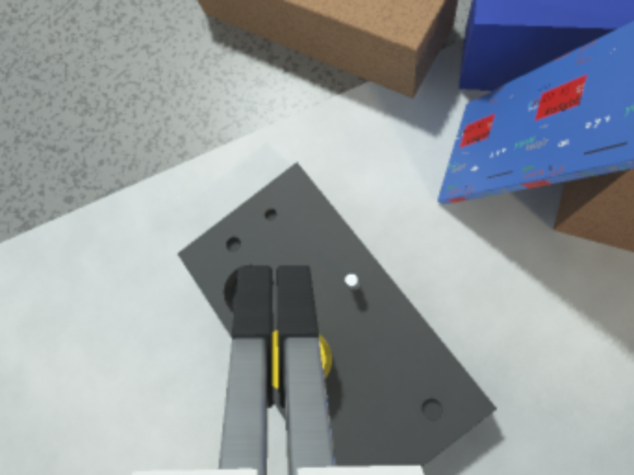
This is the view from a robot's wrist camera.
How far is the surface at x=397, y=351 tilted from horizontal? About 0°.
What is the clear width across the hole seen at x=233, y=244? About 1.0cm.
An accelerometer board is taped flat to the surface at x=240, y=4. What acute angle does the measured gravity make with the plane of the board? About 0°.
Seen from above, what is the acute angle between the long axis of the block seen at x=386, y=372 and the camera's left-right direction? About 53°.
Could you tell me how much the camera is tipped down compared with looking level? About 76°.
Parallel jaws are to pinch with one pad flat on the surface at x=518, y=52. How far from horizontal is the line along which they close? About 0°.
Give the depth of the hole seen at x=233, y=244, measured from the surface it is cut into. About 0.6cm.
